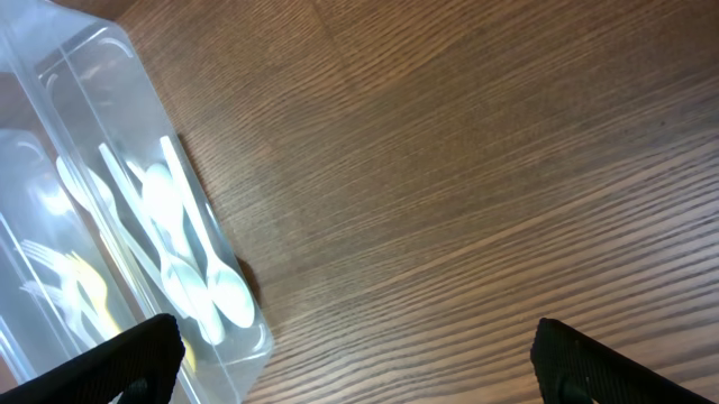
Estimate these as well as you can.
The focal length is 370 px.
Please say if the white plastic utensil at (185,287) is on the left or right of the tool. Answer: Left
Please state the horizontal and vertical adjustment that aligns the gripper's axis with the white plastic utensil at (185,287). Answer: Left by 14.8 cm and down by 12.8 cm
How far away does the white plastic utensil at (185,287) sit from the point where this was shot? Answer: Approximately 31.3 cm
